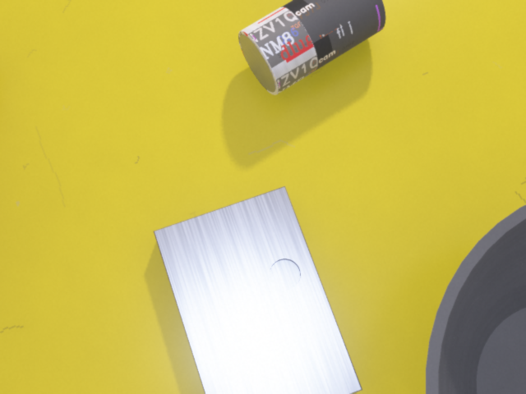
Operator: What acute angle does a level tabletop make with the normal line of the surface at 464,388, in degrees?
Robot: 34
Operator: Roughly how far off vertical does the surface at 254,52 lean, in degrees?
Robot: 0
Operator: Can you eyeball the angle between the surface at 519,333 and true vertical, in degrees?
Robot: 90
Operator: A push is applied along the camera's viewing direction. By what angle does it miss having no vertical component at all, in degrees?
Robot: 75
